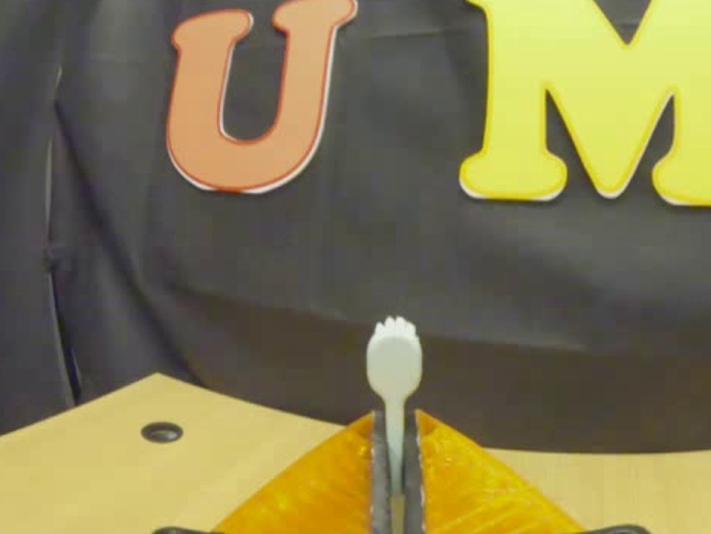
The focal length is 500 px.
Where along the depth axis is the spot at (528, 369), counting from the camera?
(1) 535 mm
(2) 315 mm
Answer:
(1)
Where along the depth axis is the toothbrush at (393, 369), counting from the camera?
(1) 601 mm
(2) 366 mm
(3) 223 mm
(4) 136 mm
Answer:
(4)
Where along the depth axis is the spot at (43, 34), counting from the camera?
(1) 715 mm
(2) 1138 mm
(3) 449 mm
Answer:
(1)
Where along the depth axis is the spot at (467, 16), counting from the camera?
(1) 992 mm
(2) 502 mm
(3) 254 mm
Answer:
(2)
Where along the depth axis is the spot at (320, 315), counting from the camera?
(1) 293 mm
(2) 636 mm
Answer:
(2)
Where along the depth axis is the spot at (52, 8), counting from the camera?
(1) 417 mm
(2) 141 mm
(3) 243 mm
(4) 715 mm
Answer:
(4)
